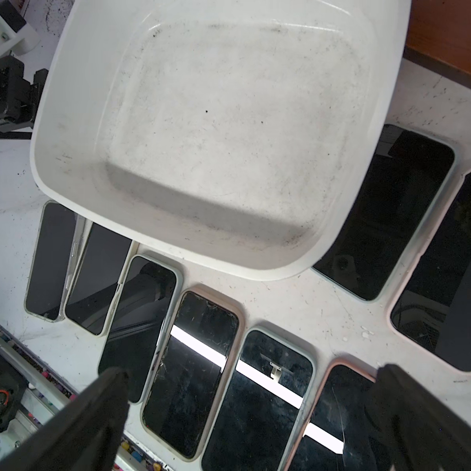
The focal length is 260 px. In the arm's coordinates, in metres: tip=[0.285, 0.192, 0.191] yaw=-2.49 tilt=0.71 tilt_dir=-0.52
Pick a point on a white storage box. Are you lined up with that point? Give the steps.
White storage box: at (223, 122)
Where the gripper would land if lowered vertically: (308, 319)
Gap right in the picture ≈ -0.090 m
Gap up in the picture ≈ 0.206 m
Picture right, in the arm's axes = (cos(yaw), sin(yaw)) = (cos(-2.49), sin(-2.49)) = (-0.795, -0.606)
Picture up, in the arm's axes = (-sin(yaw), cos(yaw)) = (0.606, -0.795)
Move = gap right · picture right + gap up · picture up = -0.090 · (-0.795, -0.606) + 0.206 · (0.606, -0.795) = (0.196, -0.109) m
Goal = tip + move = (0.285, 0.192) + (0.196, -0.109) = (0.481, 0.083) m
Length of the move = √(0.196² + (-0.109)²) = 0.224 m
Lined up (within 0.02 m)? 0.224 ≥ 0.02, so no
